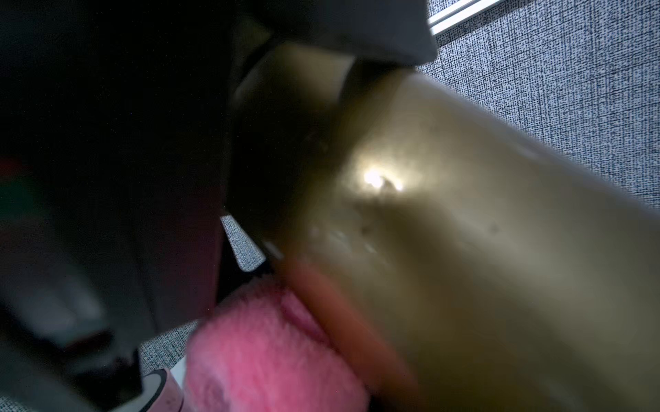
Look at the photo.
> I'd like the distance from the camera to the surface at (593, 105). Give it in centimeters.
36.7cm
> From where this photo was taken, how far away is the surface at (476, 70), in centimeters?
43.0cm
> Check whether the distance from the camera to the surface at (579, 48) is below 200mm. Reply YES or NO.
NO
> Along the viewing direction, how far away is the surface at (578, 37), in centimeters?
35.1cm
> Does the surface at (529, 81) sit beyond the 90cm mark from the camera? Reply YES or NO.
NO
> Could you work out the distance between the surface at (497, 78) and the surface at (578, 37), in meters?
0.101m
